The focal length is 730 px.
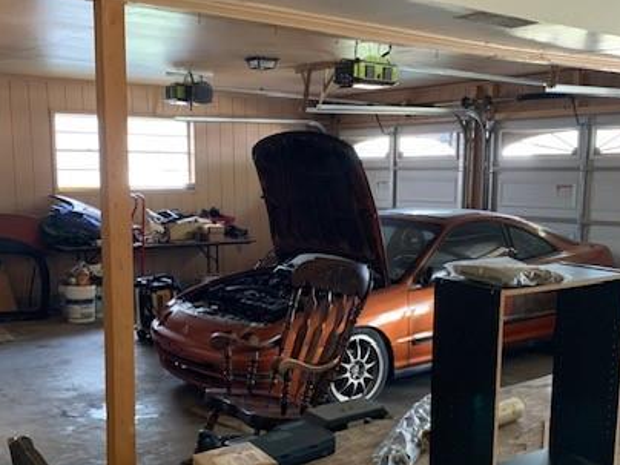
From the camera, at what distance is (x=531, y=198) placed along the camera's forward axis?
7925 millimetres

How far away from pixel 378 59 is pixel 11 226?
4.27 meters

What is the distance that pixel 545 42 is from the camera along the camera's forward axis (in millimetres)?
4025

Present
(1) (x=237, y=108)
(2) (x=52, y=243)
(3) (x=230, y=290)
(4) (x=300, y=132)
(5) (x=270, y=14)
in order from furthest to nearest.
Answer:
(1) (x=237, y=108) → (2) (x=52, y=243) → (3) (x=230, y=290) → (4) (x=300, y=132) → (5) (x=270, y=14)

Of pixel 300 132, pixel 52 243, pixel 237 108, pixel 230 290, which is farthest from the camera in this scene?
pixel 237 108

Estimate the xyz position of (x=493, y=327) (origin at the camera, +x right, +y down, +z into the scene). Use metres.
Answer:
(0.53, 0.27, 2.06)

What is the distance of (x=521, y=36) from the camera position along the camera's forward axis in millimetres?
3784

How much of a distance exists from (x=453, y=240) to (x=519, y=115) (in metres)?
3.28

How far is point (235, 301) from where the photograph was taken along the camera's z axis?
494cm

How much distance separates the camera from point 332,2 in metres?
3.07

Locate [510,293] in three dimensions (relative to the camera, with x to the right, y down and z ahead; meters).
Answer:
(0.57, 0.17, 2.04)

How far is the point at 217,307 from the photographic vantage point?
487cm

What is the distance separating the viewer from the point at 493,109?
26.8ft

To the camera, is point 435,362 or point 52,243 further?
point 52,243

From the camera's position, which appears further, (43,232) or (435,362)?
(43,232)

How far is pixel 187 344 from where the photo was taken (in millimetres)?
4502

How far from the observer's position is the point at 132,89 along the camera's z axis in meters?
8.92

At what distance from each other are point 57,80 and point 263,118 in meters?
2.58

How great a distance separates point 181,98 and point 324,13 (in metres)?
4.49

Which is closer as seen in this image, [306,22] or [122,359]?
[122,359]

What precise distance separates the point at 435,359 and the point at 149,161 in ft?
24.8

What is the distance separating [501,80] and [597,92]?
1008 millimetres

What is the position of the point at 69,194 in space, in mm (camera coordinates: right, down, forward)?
(-2814, -442, 8582)
